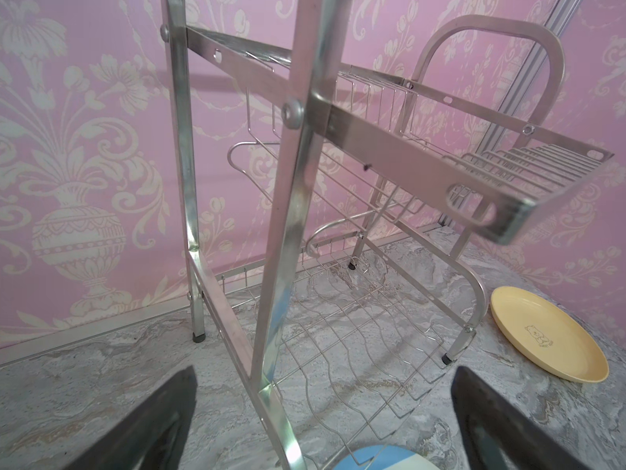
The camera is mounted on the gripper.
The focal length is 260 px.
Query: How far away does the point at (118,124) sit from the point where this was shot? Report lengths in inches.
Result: 10.9 inches.
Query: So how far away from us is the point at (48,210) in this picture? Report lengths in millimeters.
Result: 286 millimeters.
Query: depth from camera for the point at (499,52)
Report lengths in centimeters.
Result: 54.3 centimeters.
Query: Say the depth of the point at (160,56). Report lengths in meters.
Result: 0.265 meters.
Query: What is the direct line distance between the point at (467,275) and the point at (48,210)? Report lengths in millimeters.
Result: 504 millimeters.
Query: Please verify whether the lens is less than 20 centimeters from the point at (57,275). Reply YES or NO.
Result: NO.
